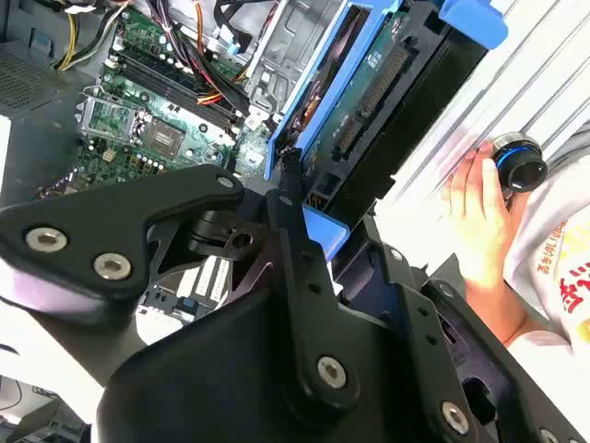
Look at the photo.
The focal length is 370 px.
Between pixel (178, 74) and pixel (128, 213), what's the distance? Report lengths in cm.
The straight-line distance between pixel (178, 74) and pixel (128, 213) is 36.9 centimeters.
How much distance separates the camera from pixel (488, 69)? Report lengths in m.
The range from the camera to pixel (488, 69) is 0.421 meters.
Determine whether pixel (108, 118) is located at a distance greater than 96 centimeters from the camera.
no
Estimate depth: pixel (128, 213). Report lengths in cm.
The depth of pixel (128, 213) is 7.8 centimeters.
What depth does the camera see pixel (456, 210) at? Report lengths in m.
Looking through the camera, pixel (456, 210) is about 0.482 meters away.
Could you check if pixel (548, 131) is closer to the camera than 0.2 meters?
no
